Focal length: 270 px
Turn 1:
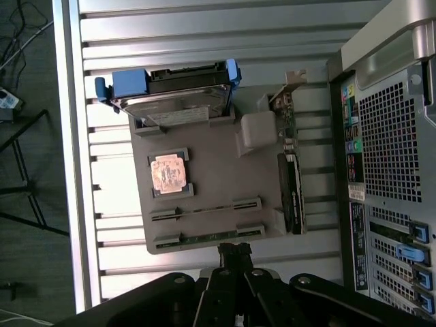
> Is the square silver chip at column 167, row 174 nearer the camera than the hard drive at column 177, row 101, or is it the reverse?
Between the square silver chip at column 167, row 174 and the hard drive at column 177, row 101, the one more in the foreground is the hard drive.
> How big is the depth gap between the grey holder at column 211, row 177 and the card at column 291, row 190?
From the camera, the grey holder at column 211, row 177 is more distant than the card at column 291, row 190 by 7.1 cm.
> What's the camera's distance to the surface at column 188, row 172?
Relative to the camera, the surface at column 188, row 172 sits at a depth of 36.2 cm.
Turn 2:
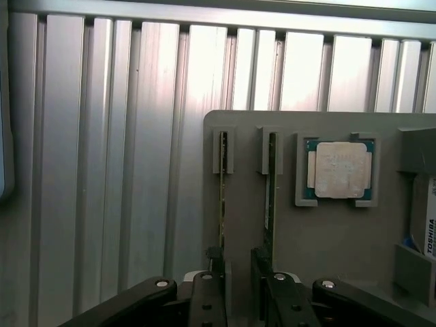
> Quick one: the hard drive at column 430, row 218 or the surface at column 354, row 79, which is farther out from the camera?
Between the surface at column 354, row 79 and the hard drive at column 430, row 218, the one lying at greater depth is the surface at column 354, row 79.
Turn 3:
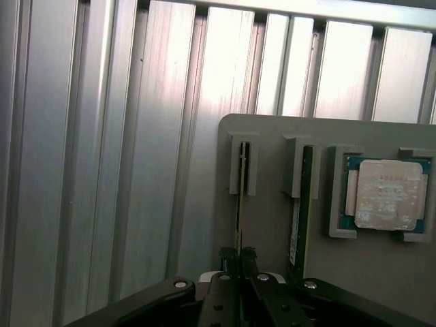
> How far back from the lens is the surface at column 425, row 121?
The surface at column 425, row 121 sits 18.0 cm from the camera.
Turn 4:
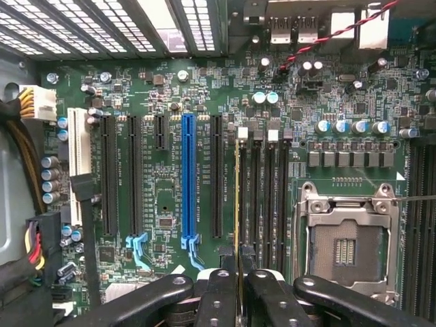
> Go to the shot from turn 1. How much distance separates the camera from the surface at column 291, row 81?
Along the camera's viewing axis, the surface at column 291, row 81 is 24.8 cm out.
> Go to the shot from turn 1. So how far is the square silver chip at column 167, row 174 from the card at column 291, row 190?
The card at column 291, row 190 lies at a distance from the square silver chip at column 167, row 174 of about 15.8 cm.
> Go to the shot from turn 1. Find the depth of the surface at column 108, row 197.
The distance between the camera and the surface at column 108, row 197 comes out to 37.1 cm.
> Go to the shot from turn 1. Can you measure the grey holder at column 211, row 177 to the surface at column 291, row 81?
The vector from the grey holder at column 211, row 177 to the surface at column 291, row 81 has a length of 16.7 cm.
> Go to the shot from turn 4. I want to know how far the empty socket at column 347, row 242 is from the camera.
Judging by eye, the empty socket at column 347, row 242 is 19.9 cm from the camera.
